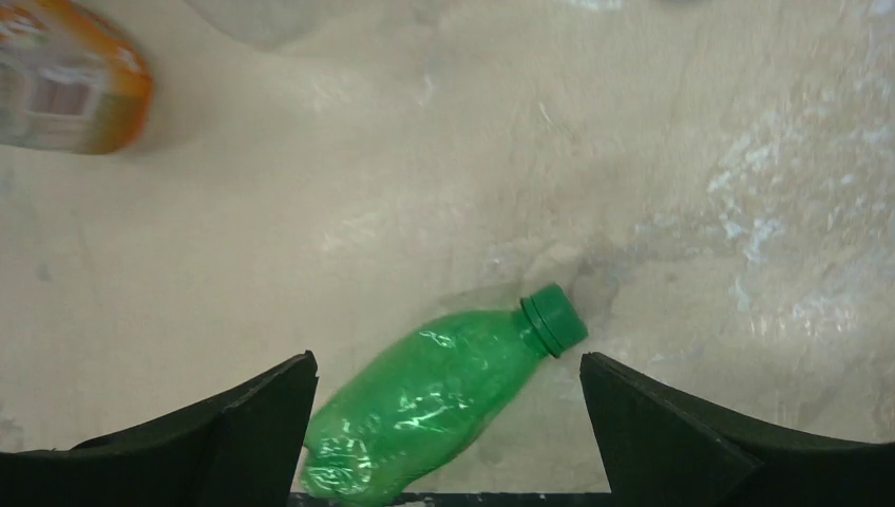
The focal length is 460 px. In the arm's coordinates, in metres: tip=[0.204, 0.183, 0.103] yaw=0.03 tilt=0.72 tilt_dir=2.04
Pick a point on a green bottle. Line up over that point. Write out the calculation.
Green bottle: at (412, 411)
Where the gripper would land: (501, 323)
Offset right in the picture ≈ -0.036 m
Offset up in the picture ≈ -0.040 m
Picture right, in the arm's axes = (cos(yaw), sin(yaw)) = (cos(0.03), sin(0.03)) = (1.000, 0.030)
Picture up, in the arm's axes = (-sin(yaw), cos(yaw)) = (-0.030, 1.000)
Move = offset right × picture right + offset up × picture up = -0.036 × (1.000, 0.030) + (-0.040) × (-0.030, 1.000) = (-0.035, -0.041) m
Target = tip + move = (0.204, 0.183) + (-0.035, -0.041) = (0.169, 0.142) m
Length of the move = √((-0.035)² + (-0.041)²) = 0.054 m
Lined up before the move (within 0.02 m)? 0.054 ≥ 0.02, so no
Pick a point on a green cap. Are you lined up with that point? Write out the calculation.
Green cap: at (554, 319)
Where the gripper would land: (501, 323)
Offset right in the picture ≈ 0.025 m
Offset up in the picture ≈ 0.004 m
Picture right, in the arm's axes = (cos(yaw), sin(yaw)) = (cos(0.03), sin(0.03)) = (1.000, 0.030)
Picture up, in the arm's axes = (-sin(yaw), cos(yaw)) = (-0.030, 1.000)
Move = offset right × picture right + offset up × picture up = 0.025 × (1.000, 0.030) + 0.004 × (-0.030, 1.000) = (0.025, 0.005) m
Target = tip + move = (0.204, 0.183) + (0.025, 0.005) = (0.229, 0.188) m
Length of the move = √(0.025² + 0.005²) = 0.025 m
Lined up (within 0.02 m)? 0.025 ≥ 0.02, so no
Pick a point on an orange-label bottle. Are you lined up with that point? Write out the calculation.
Orange-label bottle: at (76, 81)
Where the gripper would land: (501, 323)
Offset right in the picture ≈ -0.208 m
Offset up in the picture ≈ 0.116 m
Picture right, in the arm's axes = (cos(yaw), sin(yaw)) = (cos(0.03), sin(0.03)) = (1.000, 0.030)
Picture up, in the arm's axes = (-sin(yaw), cos(yaw)) = (-0.030, 1.000)
Move = offset right × picture right + offset up × picture up = -0.208 × (1.000, 0.030) + 0.116 × (-0.030, 1.000) = (-0.211, 0.110) m
Target = tip + move = (0.204, 0.183) + (-0.211, 0.110) = (-0.007, 0.293) m
Length of the move = √((-0.211)² + 0.110²) = 0.238 m
Lined up (within 0.02 m)? 0.238 ≥ 0.02, so no
